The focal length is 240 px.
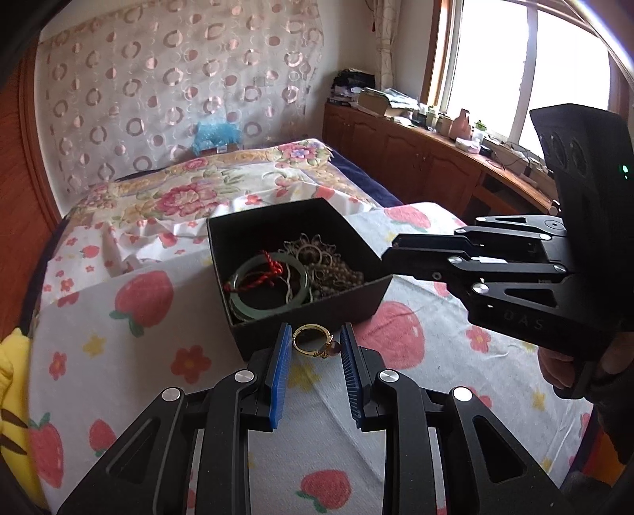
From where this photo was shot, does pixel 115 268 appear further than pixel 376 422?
Yes

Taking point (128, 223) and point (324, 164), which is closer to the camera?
point (128, 223)

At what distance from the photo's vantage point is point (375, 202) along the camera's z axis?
942 millimetres

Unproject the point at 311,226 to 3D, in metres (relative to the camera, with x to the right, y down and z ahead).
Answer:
(-0.006, -0.047, 0.263)

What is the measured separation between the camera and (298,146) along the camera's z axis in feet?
4.103

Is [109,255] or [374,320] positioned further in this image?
[109,255]

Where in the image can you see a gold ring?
(315, 343)

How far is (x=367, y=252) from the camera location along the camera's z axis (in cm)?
20.9

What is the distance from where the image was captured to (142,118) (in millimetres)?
1166

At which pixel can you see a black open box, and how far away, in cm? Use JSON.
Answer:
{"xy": [359, 303], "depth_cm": 19.0}

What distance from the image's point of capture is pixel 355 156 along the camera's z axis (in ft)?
5.866

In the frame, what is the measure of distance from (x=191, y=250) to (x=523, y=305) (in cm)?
72.5

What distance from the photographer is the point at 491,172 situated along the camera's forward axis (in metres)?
0.916

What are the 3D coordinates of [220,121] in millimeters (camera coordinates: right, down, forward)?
(-756, -1171, 1556)

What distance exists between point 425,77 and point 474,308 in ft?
6.764

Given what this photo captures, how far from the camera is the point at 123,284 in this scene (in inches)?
8.47

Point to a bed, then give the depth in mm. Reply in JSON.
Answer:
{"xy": [178, 190], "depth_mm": 907}

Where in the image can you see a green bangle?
[270, 307]

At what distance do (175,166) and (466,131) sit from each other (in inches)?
67.18

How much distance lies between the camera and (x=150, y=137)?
130.6 centimetres

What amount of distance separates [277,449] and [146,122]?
201.8 cm
